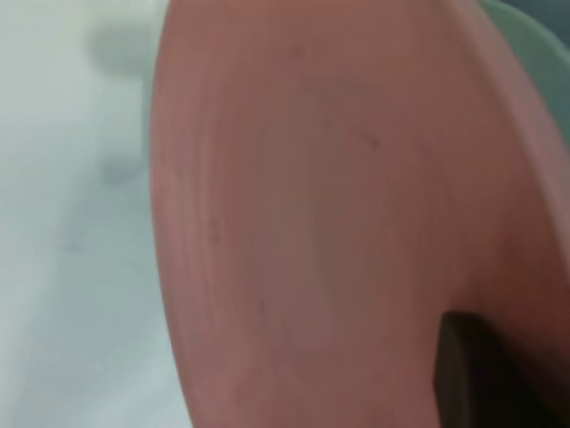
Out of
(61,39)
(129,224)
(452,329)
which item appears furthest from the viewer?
(129,224)

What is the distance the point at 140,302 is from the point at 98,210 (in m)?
0.064

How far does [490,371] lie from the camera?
0.322 ft

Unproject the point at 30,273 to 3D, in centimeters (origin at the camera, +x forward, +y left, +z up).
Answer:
(31.6, 14.4, -3.2)

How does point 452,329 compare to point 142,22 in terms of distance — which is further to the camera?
point 142,22

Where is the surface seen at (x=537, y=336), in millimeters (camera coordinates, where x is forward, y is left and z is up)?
(103, -48, -22)

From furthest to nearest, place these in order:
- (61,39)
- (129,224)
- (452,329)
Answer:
(129,224) → (61,39) → (452,329)

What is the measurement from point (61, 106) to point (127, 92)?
0.036 meters

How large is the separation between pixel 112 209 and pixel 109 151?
3.5 centimetres

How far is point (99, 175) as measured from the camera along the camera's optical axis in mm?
315

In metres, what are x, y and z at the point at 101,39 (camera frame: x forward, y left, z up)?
(0.298, 0.097, 0.098)

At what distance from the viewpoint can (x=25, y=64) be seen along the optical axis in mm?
290

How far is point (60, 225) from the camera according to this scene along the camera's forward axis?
315 mm

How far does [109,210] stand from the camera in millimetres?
321

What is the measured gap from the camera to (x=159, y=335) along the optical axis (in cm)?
35.0

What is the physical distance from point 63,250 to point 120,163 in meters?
0.061

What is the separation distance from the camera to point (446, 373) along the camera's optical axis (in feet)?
0.383

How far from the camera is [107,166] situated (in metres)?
0.315

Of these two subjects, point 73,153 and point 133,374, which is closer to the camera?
point 73,153

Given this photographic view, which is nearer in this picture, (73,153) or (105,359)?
(73,153)

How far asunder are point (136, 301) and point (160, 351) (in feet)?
0.127

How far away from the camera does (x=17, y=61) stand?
11.36 inches

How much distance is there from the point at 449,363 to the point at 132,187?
0.246m
